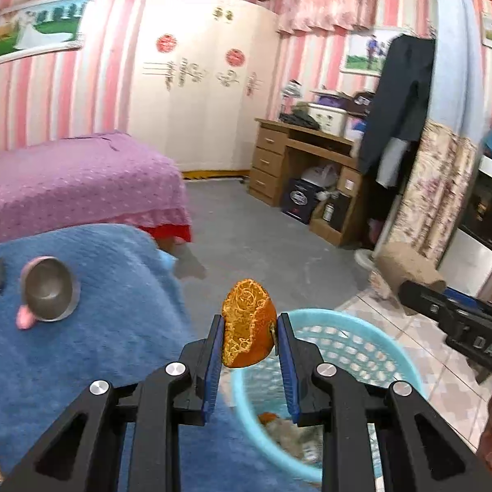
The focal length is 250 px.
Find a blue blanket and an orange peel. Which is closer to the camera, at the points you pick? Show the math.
Blue blanket: pixel (46, 369), depth: about 18.6 cm
Orange peel: pixel (248, 323), depth: about 11.0 cm
Depths: 11.0 < 18.6
Closer to the camera: orange peel
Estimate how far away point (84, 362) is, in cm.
21.0
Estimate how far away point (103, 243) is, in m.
0.38
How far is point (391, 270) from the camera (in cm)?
17.0
